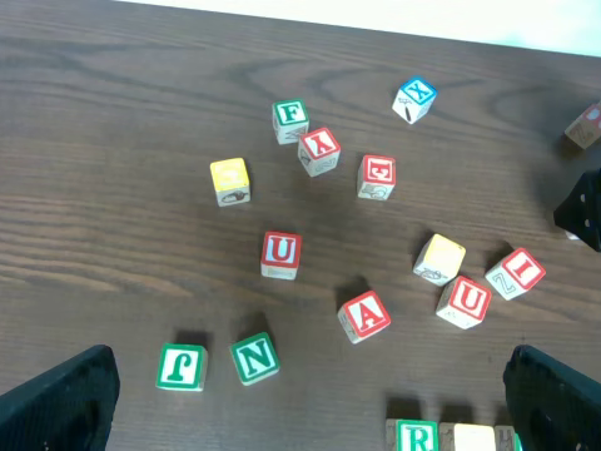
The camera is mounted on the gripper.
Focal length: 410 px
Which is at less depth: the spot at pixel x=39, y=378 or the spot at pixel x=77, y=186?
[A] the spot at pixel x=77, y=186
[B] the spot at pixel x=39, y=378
B
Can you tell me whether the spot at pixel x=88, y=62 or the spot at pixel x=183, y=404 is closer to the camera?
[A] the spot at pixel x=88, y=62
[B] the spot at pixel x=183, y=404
B
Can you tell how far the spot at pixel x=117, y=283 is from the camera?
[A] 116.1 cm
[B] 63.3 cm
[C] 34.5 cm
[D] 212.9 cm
C
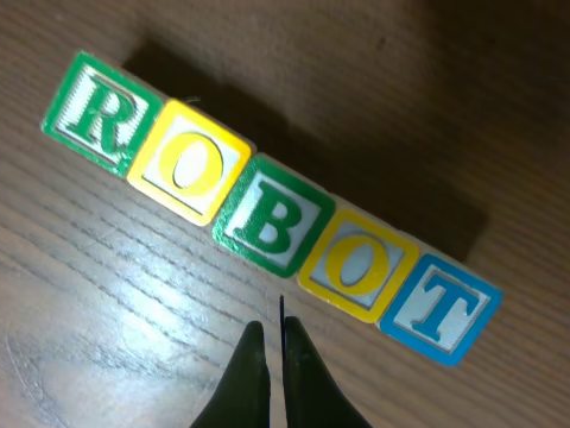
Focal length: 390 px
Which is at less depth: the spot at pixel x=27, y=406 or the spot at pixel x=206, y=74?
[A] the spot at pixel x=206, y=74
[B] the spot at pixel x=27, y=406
A
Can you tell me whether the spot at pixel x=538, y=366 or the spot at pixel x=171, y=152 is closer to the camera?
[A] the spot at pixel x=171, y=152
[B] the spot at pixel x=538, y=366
A
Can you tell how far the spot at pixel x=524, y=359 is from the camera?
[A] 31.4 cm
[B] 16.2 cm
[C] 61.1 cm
B
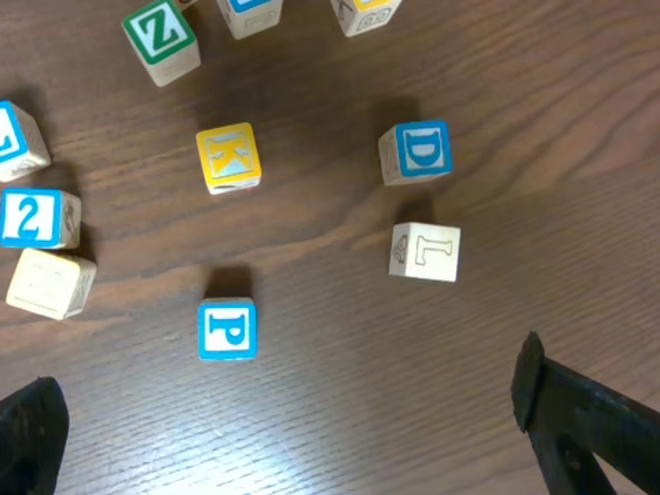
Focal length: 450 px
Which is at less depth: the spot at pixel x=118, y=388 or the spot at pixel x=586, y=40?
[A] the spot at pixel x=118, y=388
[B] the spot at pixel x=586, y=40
A
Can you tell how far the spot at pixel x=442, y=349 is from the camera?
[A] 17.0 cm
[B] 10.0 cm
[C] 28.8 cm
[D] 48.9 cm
C
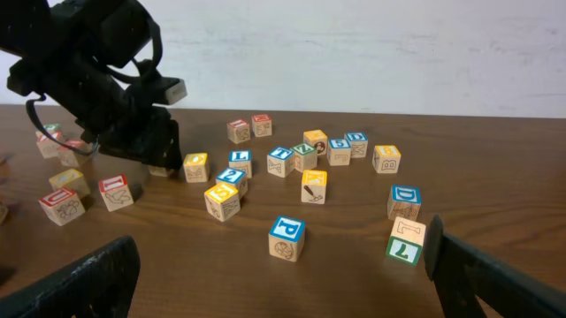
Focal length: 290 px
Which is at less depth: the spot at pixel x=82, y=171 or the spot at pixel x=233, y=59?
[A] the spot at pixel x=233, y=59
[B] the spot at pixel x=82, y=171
B
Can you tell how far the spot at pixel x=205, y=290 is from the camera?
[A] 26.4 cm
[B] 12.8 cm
A
